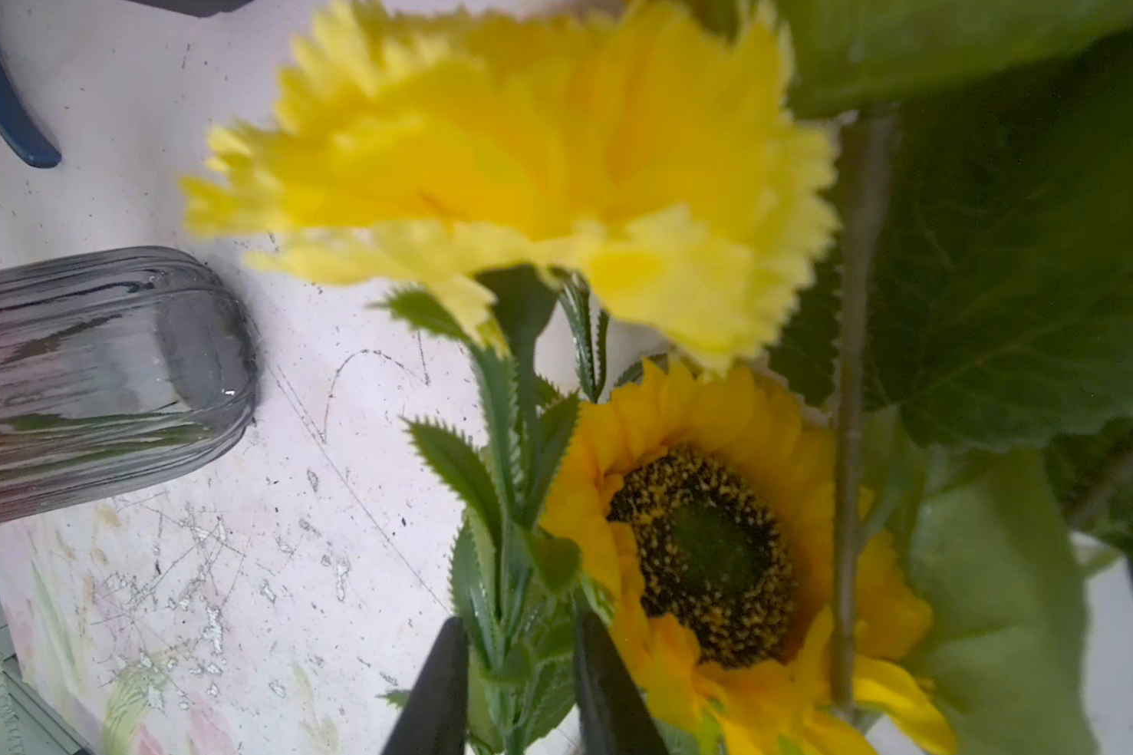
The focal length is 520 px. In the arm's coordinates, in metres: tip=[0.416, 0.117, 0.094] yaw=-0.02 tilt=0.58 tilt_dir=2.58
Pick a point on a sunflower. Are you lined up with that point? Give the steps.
Sunflower: pixel (692, 490)
Where the gripper would land: (637, 483)
Offset right in the picture ≈ 0.022 m
Offset up in the picture ≈ 0.015 m
Picture right, in the arm's axes = (cos(yaw), sin(yaw)) = (cos(-0.02), sin(-0.02)) = (1.000, -0.020)
Picture up, in the arm's axes = (-sin(yaw), cos(yaw)) = (0.020, 1.000)
Move = offset right · picture right + offset up · picture up = 0.022 · (1.000, -0.020) + 0.015 · (0.020, 1.000) = (0.022, 0.015) m
Target = tip + move = (0.416, 0.117) + (0.022, 0.015) = (0.438, 0.132) m
Length of the move = √(0.022² + 0.015²) = 0.027 m
Lined up (within 0.02 m)? 0.027 ≥ 0.02, so no
